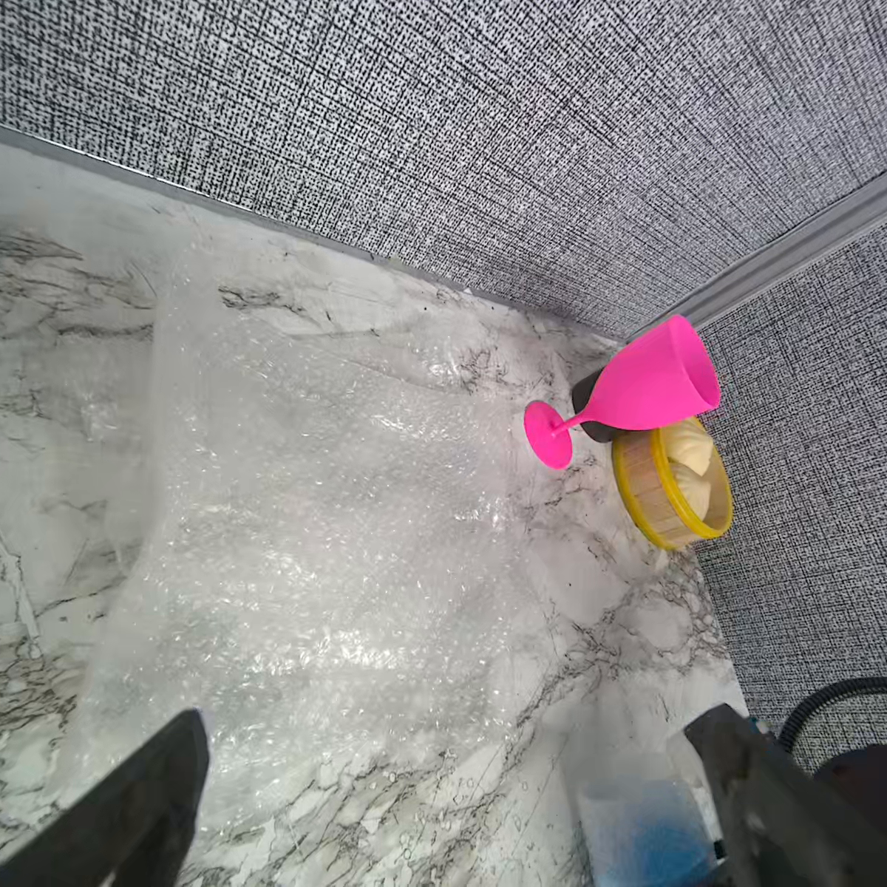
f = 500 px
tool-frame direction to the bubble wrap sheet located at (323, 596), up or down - Down.
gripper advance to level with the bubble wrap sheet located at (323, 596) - 18.3 cm.
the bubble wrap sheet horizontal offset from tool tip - Left 7.9 cm.
